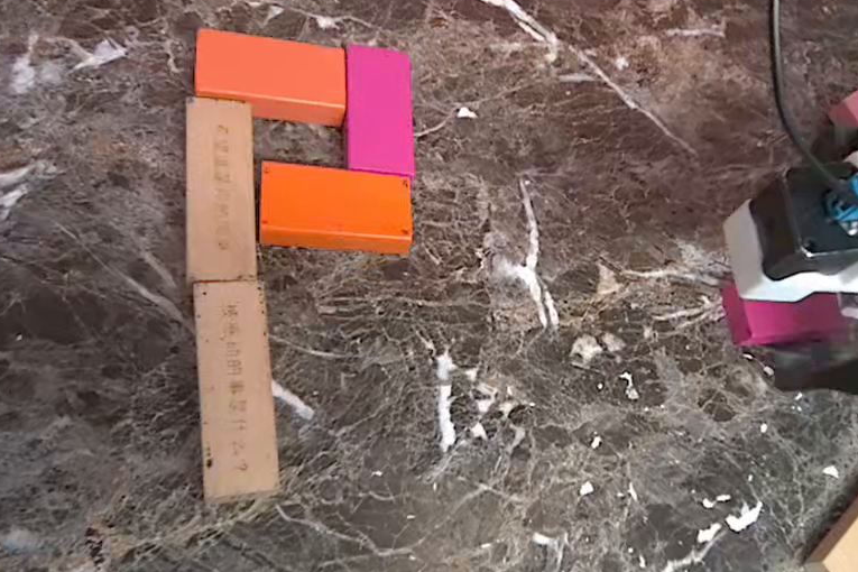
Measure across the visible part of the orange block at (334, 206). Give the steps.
Real span ≈ 6.0 cm
Edges: (260, 202), (411, 212)
Apparent span = √((411 − 260)² + (212 − 202)²) = 151 px
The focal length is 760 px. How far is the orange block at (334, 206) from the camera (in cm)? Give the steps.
Depth = focal length × real span ÷ apparent span = 760 × 6.0 ÷ 151 = 30.2 cm
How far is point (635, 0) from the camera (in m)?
0.433
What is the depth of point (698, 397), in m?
0.359
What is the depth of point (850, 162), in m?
0.292
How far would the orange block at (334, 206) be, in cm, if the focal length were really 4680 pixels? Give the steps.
Depth = focal length × real span ÷ apparent span = 4680 × 6.0 ÷ 151 = 186.0 cm
